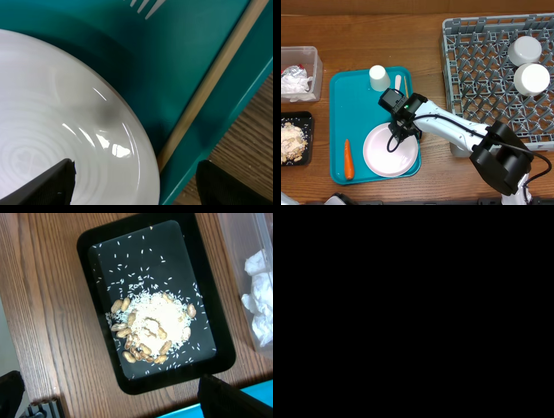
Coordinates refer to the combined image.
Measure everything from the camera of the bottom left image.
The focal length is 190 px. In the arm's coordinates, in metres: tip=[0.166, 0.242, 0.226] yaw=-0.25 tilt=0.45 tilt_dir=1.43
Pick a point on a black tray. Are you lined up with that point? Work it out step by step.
Black tray: at (99, 248)
Going straight down, the gripper lands at: (117, 333)
Gap right in the picture: about -0.032 m
Gap up in the picture: about 0.151 m
Picture right, in the arm's axes = (cos(yaw), sin(yaw)) = (cos(-0.25), sin(-0.25)) = (0.969, -0.247)
Picture up, in the arm's axes = (-sin(yaw), cos(yaw)) = (0.247, 0.969)
Move = gap right * picture right + gap up * picture up = -0.032 * (0.969, -0.247) + 0.151 * (0.247, 0.969) = (0.006, 0.154) m
New position = tip + move = (0.166, 0.242) + (0.006, 0.154) = (0.172, 0.396) m
Length of the move = sqrt(0.006^2 + 0.154^2) = 0.154 m
Lined up (within 0.02 m)? 0.154 >= 0.02, so no
